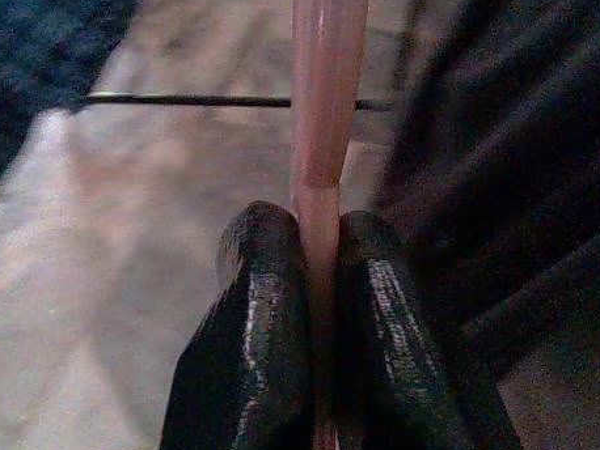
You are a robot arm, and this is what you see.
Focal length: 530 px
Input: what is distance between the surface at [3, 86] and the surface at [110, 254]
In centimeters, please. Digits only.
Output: 52.3
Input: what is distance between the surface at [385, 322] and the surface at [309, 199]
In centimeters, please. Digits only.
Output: 2.6
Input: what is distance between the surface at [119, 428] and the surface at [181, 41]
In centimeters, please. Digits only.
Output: 67.9
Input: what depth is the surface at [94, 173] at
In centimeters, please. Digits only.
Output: 82.5
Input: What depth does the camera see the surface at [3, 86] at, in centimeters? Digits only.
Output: 27.8
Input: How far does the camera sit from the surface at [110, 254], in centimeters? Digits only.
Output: 77.3
